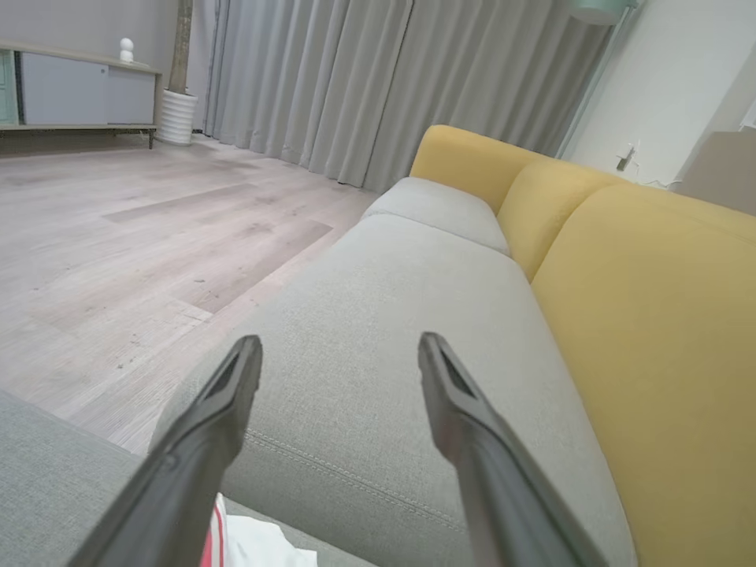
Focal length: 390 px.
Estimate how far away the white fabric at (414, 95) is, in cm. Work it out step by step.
True size ≈ 294.7 cm
Endpoints: (208, 95), (578, 95)
Size in the image = 578 - 208 = 370 px
Distance from the camera = focal length × true size / size in the image = 390 × 294.7 / 370 = 310.6 cm
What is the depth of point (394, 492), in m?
0.39
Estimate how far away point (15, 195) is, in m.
1.49
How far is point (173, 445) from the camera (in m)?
0.07
